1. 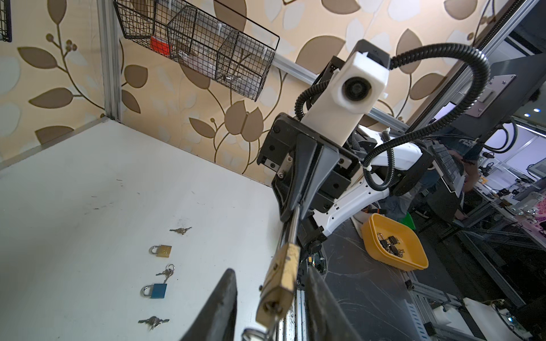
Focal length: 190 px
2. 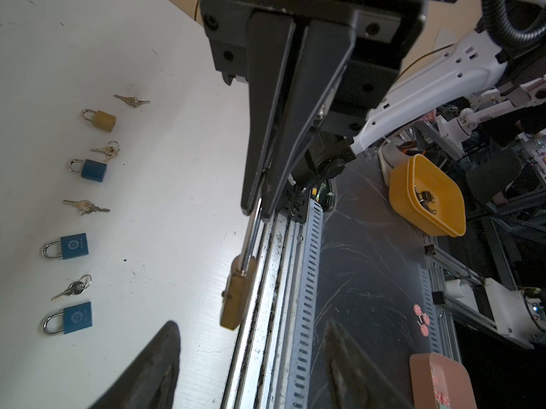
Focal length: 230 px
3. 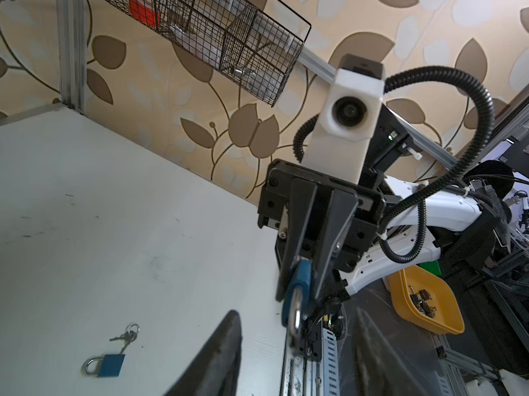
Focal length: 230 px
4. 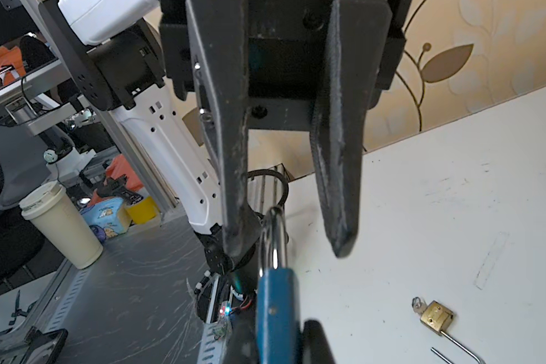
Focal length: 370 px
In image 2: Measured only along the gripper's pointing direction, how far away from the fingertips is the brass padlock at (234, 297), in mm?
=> 15 mm
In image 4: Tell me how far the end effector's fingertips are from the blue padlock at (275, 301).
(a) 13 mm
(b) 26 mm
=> (a)
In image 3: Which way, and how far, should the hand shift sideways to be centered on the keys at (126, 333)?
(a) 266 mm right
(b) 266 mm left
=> (b)
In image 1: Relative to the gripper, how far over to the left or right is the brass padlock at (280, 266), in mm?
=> 5 mm right
